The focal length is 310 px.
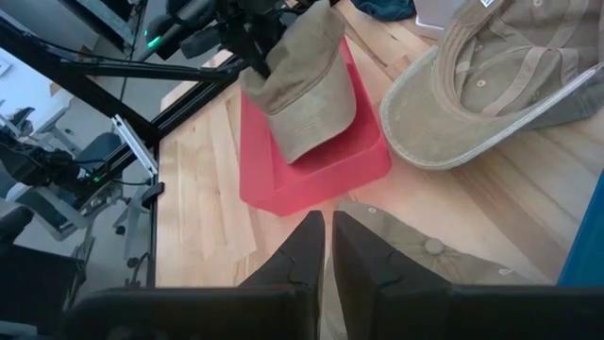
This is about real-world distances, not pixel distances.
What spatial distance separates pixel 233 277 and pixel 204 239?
9.6 cm

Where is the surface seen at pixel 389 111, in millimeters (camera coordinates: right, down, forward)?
(101, -68, 345)

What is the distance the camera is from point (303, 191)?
14.57 inches

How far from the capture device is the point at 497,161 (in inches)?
12.20

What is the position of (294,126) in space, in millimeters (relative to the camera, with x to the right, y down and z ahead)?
(-6, -57, 379)

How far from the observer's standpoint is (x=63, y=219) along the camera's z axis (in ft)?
5.201

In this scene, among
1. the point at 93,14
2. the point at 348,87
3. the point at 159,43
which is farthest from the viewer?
the point at 93,14

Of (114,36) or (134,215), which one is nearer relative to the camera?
(134,215)

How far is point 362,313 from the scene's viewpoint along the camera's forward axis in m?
0.070

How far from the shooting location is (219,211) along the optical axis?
49.0 centimetres

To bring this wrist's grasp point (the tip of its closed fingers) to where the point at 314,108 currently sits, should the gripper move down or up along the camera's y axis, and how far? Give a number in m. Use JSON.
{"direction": "up", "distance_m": 0.096}

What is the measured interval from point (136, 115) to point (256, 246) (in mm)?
462

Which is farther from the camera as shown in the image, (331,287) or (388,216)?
(388,216)

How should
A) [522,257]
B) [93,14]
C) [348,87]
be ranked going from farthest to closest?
[93,14] → [348,87] → [522,257]

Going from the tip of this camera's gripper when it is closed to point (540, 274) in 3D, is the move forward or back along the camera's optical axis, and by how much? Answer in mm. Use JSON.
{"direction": "forward", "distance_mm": 141}

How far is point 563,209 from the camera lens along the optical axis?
0.263 m

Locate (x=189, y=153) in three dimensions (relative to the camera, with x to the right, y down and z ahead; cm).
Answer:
(-22.6, -3.8, 62.6)

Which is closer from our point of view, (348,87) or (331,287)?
(331,287)

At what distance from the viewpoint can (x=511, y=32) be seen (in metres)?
0.361

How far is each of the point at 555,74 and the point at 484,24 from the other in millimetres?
104

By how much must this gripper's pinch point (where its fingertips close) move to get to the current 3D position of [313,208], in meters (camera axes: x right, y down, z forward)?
(0.008, 0.028, 0.289)

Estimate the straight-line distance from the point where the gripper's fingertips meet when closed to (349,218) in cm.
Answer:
1.3

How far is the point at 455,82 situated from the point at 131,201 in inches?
81.62

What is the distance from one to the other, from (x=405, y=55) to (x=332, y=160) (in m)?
0.194

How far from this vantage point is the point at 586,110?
284 mm

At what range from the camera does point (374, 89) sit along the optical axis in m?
0.450

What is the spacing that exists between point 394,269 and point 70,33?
5732 mm
